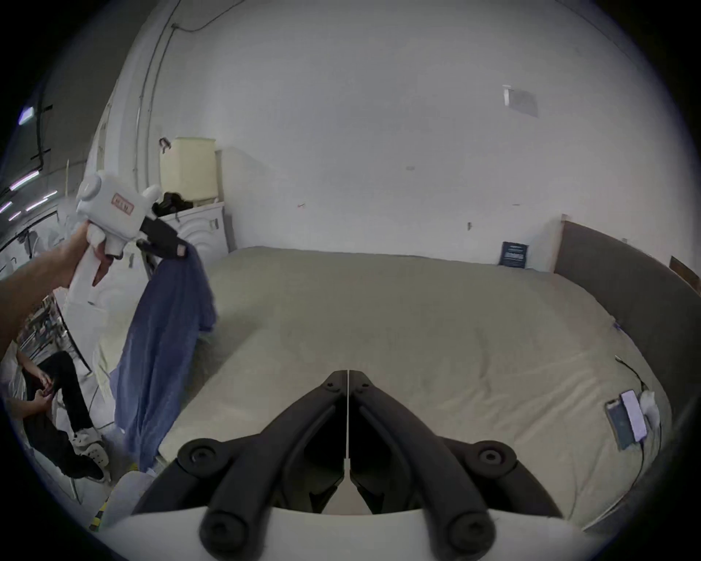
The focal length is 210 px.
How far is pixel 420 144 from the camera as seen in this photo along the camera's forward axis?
88.1 cm

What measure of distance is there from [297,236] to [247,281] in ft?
1.890

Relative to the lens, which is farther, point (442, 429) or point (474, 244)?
point (474, 244)

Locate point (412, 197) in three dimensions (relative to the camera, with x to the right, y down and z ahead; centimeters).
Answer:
(32.4, -44.1, 100.9)

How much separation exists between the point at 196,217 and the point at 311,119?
0.914 meters

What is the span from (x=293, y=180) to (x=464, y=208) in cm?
99.5

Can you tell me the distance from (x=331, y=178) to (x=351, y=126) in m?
0.322

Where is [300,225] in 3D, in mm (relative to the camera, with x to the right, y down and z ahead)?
(-313, -350, 1252)

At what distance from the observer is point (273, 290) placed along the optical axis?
721mm

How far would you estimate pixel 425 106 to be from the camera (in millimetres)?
780

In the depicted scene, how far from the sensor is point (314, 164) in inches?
42.48

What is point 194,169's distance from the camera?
98.4cm

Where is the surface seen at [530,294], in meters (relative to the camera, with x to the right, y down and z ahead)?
(0.693, 0.053, 0.602)

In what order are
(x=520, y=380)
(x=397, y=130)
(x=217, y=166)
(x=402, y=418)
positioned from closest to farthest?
(x=402, y=418) < (x=520, y=380) < (x=397, y=130) < (x=217, y=166)

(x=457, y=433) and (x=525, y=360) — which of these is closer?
(x=457, y=433)

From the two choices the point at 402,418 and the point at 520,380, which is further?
the point at 520,380

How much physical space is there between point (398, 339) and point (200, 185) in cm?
149.2

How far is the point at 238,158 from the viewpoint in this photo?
1180mm

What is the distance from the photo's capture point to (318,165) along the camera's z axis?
42.26 inches

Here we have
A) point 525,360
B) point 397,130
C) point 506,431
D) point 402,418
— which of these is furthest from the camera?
point 397,130

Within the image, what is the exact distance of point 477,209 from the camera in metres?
0.925

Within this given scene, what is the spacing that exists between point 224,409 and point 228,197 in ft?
5.019

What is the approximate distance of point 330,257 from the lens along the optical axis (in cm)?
108.0
